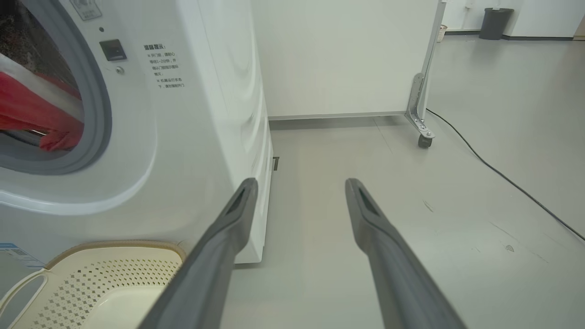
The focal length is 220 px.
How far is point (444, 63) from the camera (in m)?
1.73
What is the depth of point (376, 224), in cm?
8.3
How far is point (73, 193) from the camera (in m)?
0.36
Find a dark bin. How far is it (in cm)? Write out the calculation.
Position in the image: (495, 20)
Edges: (483, 21), (506, 26)
Size in the image = sqrt((506 - 483)**2 + (26 - 21)**2) = 24 px
Physical size ~ 26.0 cm
Depth = focal length * physical size / size in the image = 220 * 26.0 / 24 = 238.3 cm
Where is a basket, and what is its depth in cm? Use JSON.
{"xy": [104, 279], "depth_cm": 46.3}
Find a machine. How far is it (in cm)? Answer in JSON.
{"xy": [206, 100], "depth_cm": 26.2}
